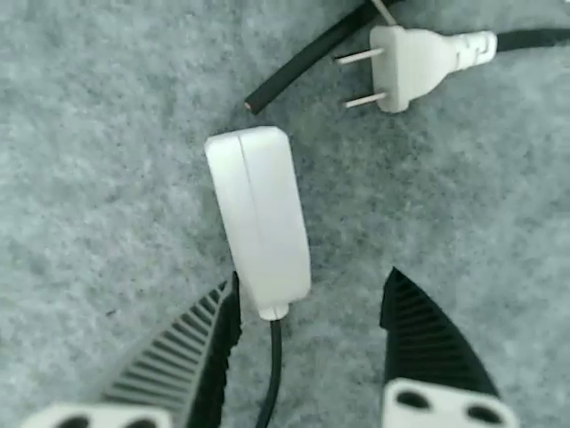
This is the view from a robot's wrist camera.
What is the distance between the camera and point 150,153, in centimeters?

around 12.1 centimeters

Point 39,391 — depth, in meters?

around 0.146 meters

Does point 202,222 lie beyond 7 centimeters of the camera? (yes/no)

yes

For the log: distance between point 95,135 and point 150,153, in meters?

around 0.016 meters

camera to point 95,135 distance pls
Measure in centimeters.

around 11.9 centimeters

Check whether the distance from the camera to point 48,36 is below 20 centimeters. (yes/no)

yes

